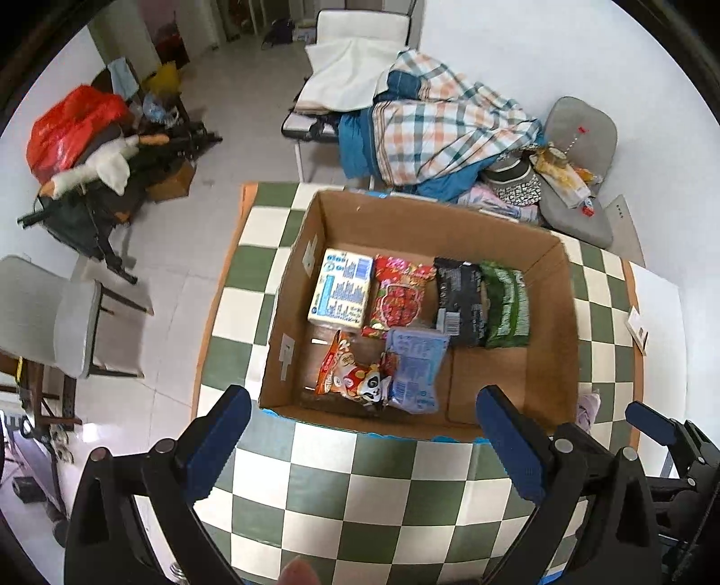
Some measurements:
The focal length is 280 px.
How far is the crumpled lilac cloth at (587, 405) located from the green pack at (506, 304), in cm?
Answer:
21.7cm
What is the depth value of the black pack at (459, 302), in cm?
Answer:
34.4cm
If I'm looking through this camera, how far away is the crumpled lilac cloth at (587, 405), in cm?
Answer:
29.0cm
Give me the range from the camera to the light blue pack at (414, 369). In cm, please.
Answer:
28.2cm
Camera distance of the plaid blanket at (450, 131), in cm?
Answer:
71.0cm
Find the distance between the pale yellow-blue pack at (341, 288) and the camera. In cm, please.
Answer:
31.5cm
